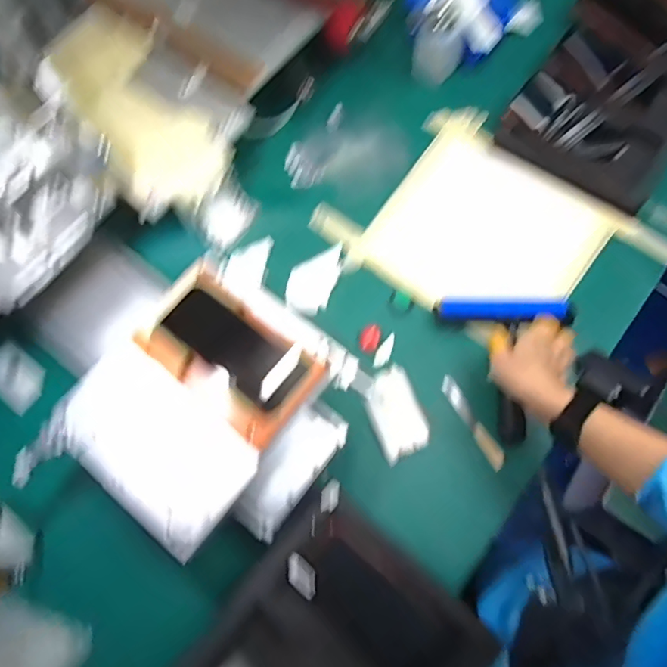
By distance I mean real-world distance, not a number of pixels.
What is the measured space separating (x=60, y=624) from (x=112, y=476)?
18.5 centimetres

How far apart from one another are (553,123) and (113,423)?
0.68 meters

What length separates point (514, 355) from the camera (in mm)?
535

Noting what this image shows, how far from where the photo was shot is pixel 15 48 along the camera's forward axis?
72.1cm

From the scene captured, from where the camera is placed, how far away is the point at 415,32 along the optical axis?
712 millimetres

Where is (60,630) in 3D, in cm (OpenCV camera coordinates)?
(-28.9, 31.3, 54.3)

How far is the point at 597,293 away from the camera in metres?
0.71

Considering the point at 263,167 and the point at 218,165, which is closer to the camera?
the point at 218,165

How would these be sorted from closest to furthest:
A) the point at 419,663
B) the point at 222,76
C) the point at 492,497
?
the point at 419,663 → the point at 492,497 → the point at 222,76

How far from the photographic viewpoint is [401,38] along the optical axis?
29.88 inches

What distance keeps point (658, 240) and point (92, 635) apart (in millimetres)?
817

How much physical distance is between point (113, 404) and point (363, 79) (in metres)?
0.57

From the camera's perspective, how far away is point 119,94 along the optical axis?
637mm

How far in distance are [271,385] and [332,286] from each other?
451 mm

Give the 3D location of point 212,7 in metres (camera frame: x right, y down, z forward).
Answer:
(-0.166, -0.446, 0.703)

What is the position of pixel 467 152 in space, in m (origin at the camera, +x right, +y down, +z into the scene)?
(0.196, -0.264, 0.750)

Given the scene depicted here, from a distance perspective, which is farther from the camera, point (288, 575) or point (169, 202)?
point (169, 202)

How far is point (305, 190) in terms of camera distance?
2.376ft

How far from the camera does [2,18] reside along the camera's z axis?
27.80 inches

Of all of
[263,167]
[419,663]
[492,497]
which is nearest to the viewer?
[419,663]

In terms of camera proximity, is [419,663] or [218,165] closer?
[419,663]

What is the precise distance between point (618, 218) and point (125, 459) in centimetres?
66.8

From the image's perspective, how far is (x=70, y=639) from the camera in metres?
0.54
